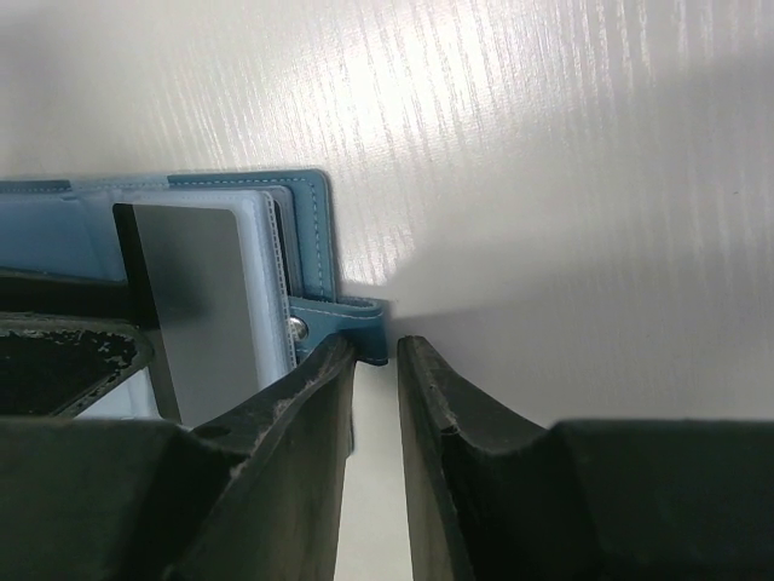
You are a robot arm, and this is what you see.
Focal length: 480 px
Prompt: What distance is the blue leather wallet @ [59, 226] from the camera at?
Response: 16.9 cm

